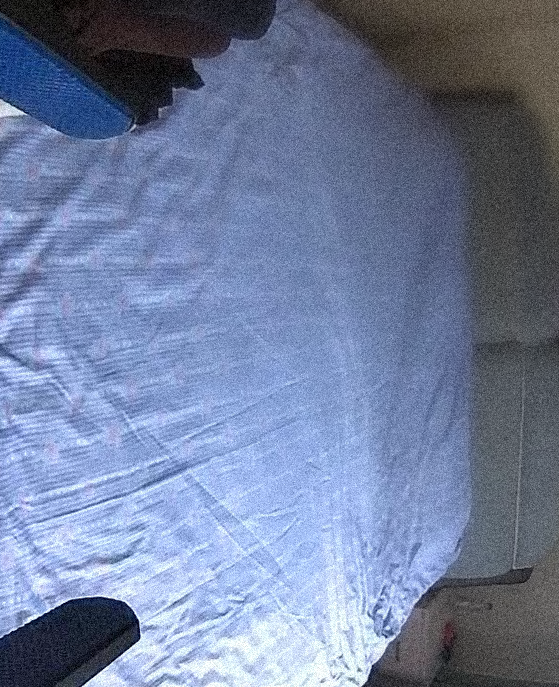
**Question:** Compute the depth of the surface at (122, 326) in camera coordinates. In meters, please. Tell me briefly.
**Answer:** Around 0.667 metres.

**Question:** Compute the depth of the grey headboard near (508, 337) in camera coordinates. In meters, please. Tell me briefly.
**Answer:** It's 1.876 metres away.

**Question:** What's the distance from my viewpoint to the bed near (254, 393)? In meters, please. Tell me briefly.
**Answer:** 0.890 metres.

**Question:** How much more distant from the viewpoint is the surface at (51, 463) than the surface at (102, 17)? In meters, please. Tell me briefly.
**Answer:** The surface at (51, 463) is 0.145 metres farther back.

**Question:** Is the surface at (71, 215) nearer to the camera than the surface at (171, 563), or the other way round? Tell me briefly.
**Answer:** The closer one is the surface at (71, 215).

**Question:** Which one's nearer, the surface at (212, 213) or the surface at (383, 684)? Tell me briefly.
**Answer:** The surface at (212, 213) is in front.

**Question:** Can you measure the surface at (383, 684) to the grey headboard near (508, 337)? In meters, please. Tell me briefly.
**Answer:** Best guess: 1.590 metres.

